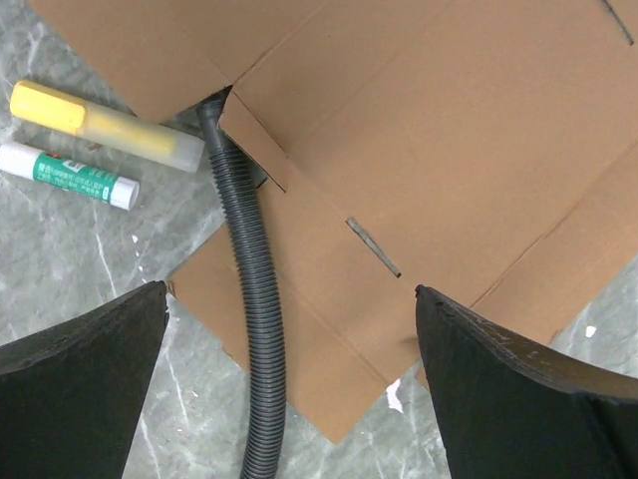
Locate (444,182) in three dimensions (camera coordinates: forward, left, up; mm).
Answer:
(322, -92, 42)

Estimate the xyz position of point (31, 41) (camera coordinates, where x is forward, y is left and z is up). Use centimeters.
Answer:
(26.3, 18.1, 12.5)

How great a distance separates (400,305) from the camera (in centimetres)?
32.8

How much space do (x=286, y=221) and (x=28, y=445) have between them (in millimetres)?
236

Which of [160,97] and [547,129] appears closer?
[160,97]

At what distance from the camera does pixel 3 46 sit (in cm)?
26.1

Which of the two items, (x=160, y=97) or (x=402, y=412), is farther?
(x=402, y=412)

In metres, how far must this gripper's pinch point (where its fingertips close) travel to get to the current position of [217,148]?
0.154

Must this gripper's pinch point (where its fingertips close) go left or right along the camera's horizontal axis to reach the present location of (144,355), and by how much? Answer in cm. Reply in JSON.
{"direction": "left", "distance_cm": 4.3}

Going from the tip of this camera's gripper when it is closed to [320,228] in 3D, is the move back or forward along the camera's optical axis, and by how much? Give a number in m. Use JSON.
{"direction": "forward", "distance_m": 0.159}

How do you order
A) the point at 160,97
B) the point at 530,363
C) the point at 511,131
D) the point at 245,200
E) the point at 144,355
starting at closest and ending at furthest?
the point at 530,363, the point at 144,355, the point at 160,97, the point at 245,200, the point at 511,131

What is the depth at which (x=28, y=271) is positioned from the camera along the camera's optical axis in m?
0.279

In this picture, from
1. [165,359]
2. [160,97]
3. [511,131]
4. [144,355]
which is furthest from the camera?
[511,131]

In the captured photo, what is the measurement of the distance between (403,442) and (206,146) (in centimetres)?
27.2

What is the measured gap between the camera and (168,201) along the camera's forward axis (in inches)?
11.43

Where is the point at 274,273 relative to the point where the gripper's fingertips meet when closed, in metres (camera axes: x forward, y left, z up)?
(0.134, 0.019, -0.004)

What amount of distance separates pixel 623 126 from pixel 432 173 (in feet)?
0.545

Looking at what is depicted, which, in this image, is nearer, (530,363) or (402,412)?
(530,363)

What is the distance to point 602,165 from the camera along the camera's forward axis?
347 mm

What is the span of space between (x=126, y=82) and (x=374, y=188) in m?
0.174

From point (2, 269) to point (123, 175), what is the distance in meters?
0.101

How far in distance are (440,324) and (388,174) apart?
8.07 inches

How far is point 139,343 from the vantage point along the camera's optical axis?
12.4cm

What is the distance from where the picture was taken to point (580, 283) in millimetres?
329

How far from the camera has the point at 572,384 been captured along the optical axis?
0.228 ft

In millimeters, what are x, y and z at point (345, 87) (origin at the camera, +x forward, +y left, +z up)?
(297, -18, 104)

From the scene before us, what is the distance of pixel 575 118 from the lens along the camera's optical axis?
0.336m
